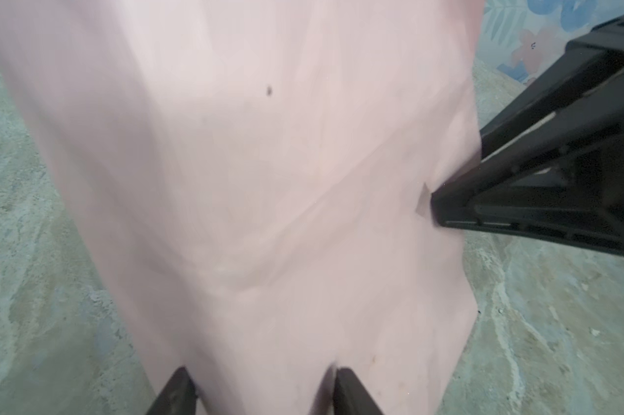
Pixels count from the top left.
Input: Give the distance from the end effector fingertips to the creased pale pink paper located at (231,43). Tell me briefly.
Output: 84 mm, roughly.
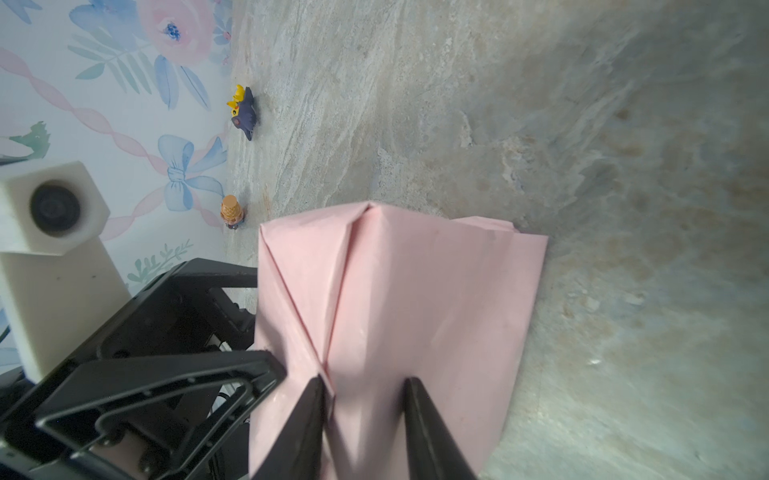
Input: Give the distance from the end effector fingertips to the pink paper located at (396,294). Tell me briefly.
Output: 37 mm, roughly.
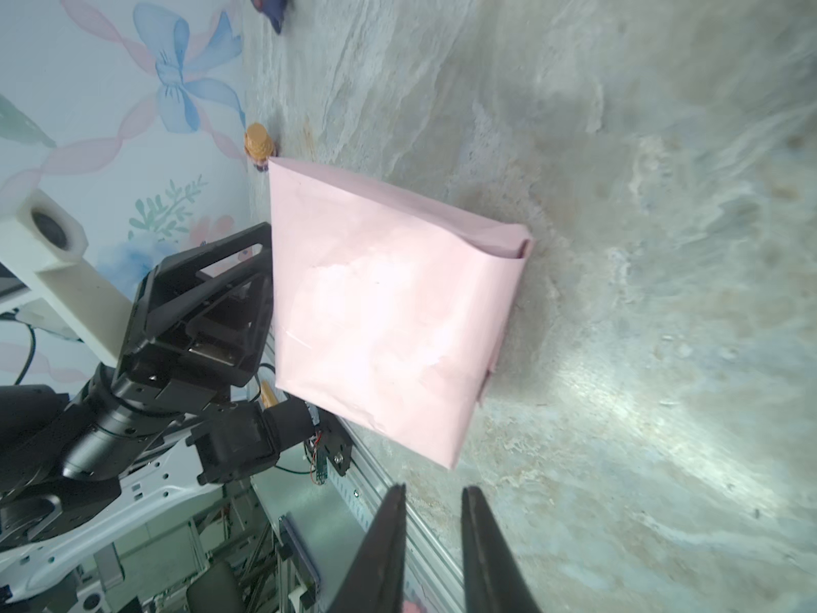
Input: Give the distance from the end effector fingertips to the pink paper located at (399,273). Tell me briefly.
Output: 99 mm, roughly.
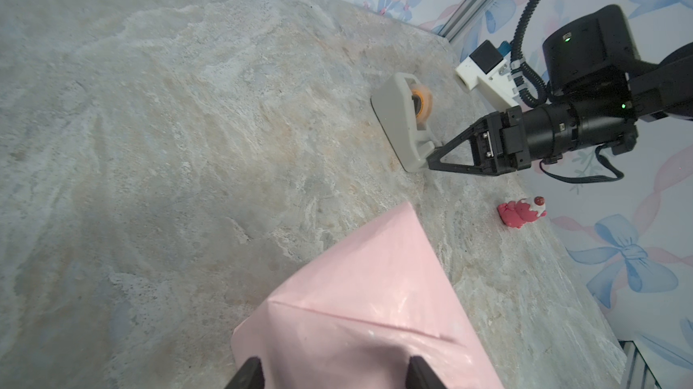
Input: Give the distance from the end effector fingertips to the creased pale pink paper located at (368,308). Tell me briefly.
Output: 24 mm, roughly.
